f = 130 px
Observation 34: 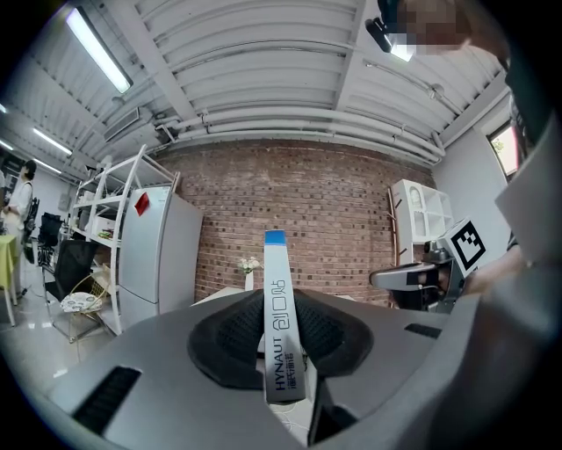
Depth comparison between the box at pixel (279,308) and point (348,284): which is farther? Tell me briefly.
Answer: Farther: point (348,284)
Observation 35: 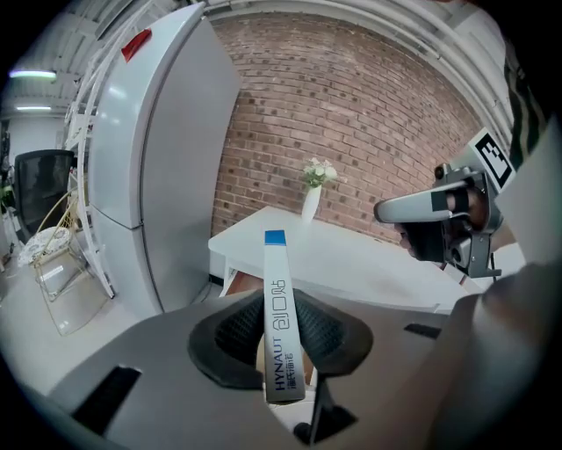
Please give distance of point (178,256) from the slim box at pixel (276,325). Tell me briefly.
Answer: ~71 centimetres
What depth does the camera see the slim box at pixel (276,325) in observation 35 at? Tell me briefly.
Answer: Close to 9 centimetres.
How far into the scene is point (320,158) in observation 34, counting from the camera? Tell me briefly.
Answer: I'd estimate 152 centimetres.
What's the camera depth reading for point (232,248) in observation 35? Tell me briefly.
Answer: 28 centimetres.
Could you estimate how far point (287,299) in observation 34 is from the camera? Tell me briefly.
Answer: Close to 10 centimetres.
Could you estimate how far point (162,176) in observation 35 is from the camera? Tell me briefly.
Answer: Estimated at 37 centimetres.
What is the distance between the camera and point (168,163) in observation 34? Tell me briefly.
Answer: The camera is 163 centimetres from point (168,163) in observation 34.
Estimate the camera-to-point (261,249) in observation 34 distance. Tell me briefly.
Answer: 131 centimetres.
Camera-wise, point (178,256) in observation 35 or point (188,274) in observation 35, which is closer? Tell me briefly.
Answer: point (178,256) in observation 35
